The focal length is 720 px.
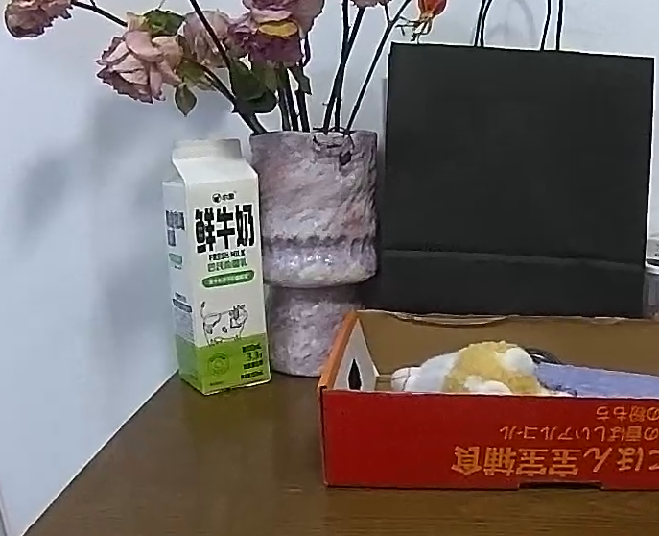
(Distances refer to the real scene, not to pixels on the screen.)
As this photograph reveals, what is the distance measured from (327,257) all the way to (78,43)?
1.372 feet

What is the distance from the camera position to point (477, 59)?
638mm

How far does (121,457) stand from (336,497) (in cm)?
18.2

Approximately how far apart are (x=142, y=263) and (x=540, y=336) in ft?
1.498

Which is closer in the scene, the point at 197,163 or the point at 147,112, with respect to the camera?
the point at 197,163

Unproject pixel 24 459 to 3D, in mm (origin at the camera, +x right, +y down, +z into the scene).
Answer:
(-425, 242, 894)

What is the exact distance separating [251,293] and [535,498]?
333mm

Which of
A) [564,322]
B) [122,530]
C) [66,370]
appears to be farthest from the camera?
[66,370]

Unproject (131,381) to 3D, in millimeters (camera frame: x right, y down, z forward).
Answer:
(-244, 132, 850)

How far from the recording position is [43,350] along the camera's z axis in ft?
2.821

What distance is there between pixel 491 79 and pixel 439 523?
16.11 inches

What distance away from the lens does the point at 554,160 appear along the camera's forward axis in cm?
63.3

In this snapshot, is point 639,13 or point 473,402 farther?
point 639,13

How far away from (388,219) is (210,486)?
309 mm

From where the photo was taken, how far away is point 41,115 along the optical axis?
0.810m

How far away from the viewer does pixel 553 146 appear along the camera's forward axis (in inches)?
24.84

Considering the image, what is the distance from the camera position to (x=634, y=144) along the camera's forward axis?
2.002 ft

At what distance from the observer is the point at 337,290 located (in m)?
0.682

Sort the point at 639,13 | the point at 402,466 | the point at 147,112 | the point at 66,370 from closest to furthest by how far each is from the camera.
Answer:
the point at 402,466 < the point at 639,13 < the point at 147,112 < the point at 66,370

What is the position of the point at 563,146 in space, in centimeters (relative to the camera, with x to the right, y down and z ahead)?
(21.0, -11.7, 62.9)

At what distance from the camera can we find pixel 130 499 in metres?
0.455

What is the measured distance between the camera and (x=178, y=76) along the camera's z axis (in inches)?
24.03

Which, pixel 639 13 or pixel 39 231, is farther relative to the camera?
pixel 39 231
